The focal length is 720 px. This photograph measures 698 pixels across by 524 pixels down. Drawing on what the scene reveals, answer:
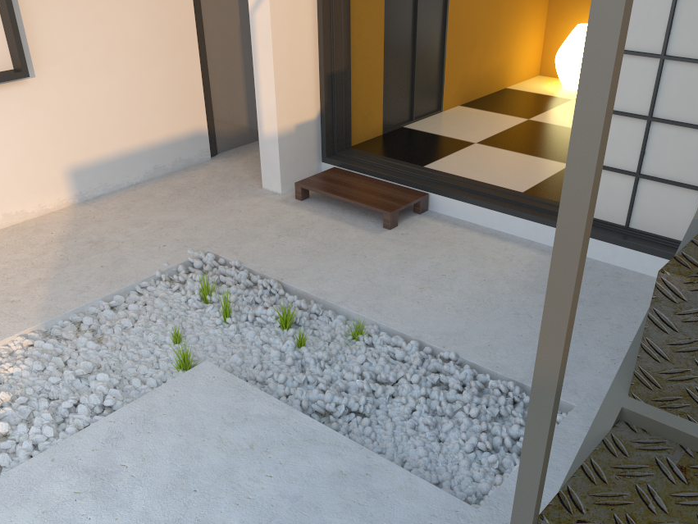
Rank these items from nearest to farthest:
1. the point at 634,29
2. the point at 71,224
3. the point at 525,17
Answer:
the point at 634,29, the point at 71,224, the point at 525,17

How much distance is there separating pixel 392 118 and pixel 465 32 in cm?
93

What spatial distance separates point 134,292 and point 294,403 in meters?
1.19

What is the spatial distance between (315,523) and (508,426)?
81 cm

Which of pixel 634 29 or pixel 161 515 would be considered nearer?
pixel 161 515

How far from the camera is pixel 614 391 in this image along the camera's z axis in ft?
3.15

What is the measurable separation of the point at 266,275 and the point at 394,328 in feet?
2.51

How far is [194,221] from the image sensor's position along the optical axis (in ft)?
13.2

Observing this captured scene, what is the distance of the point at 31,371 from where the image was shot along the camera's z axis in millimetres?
2799

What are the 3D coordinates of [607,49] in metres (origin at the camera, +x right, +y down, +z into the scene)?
(0.20, -0.16, 0.57)

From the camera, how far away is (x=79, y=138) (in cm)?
419

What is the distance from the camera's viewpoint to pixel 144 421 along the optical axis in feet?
7.83

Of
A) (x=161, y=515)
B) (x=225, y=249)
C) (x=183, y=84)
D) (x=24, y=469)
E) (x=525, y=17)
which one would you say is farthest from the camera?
(x=525, y=17)

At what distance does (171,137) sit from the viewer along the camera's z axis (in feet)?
15.3

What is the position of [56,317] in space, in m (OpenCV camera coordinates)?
(-1.26, 0.24, 3.12)

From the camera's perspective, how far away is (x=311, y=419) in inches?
93.9

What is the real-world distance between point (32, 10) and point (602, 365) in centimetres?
324

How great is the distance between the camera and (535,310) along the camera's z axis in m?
3.13

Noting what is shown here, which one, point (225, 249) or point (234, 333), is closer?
point (234, 333)

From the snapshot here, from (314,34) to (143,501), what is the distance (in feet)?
9.72

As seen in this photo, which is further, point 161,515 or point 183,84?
point 183,84

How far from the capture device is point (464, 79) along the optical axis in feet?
18.3

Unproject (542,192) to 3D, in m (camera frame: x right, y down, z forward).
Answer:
(1.06, -0.38, 4.01)
